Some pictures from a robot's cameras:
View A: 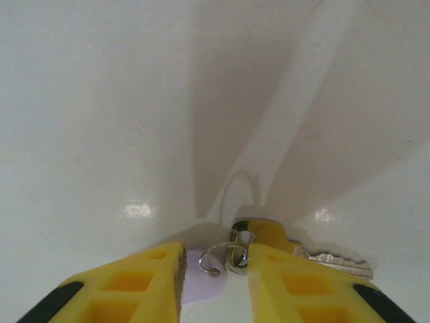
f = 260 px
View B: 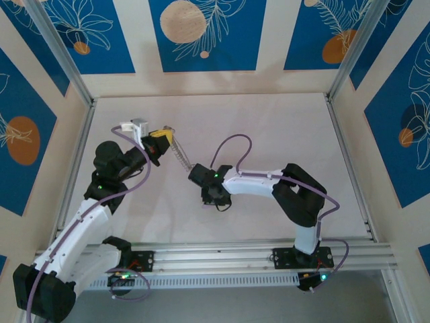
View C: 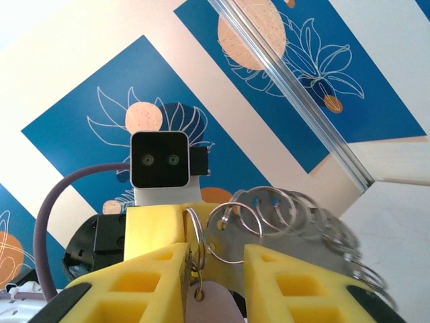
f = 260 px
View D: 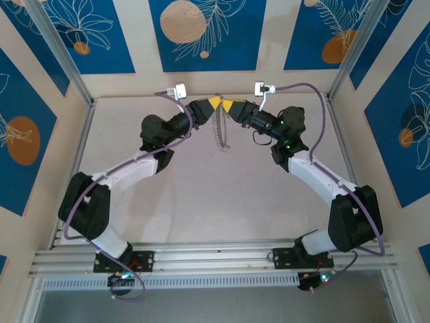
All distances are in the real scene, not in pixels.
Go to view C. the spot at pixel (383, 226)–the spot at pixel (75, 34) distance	91 centimeters
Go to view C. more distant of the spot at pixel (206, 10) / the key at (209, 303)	the spot at pixel (206, 10)
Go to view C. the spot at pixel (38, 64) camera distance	68 centimeters
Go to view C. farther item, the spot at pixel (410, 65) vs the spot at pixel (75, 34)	the spot at pixel (75, 34)
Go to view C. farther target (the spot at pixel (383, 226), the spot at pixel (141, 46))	the spot at pixel (141, 46)
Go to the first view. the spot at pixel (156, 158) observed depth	9 centimeters
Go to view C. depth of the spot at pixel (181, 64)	74 centimeters
